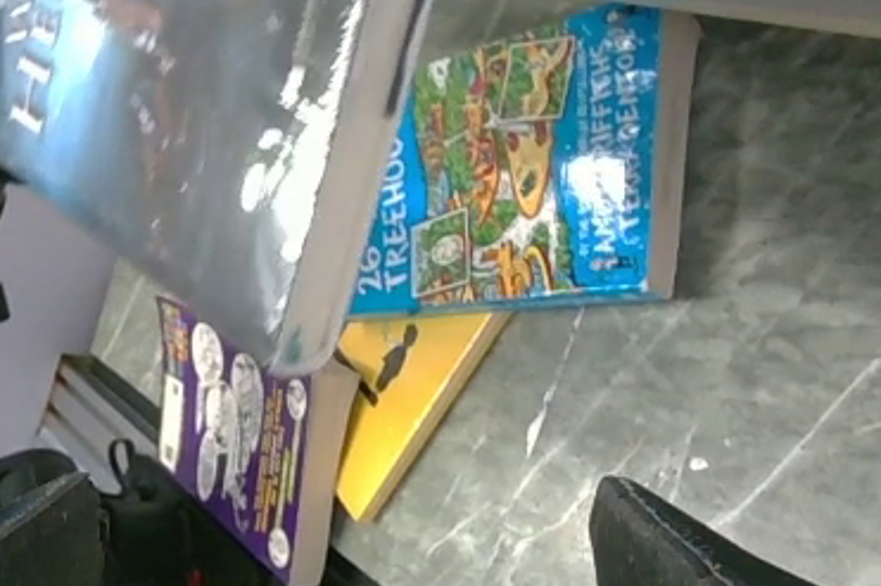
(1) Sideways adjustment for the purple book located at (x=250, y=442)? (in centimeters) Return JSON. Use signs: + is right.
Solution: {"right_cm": -7.4}
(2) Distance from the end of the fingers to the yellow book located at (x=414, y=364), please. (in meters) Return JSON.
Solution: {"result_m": 0.352}
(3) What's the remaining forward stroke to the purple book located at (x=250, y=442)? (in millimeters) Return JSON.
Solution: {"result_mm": 256}
